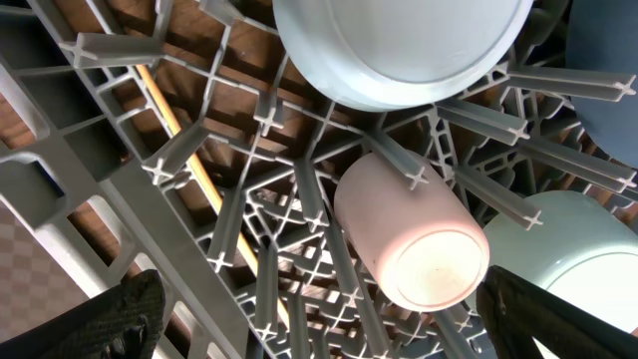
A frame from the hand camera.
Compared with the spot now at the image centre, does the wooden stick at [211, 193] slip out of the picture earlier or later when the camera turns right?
Earlier

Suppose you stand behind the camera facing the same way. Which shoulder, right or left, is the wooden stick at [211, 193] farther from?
Right

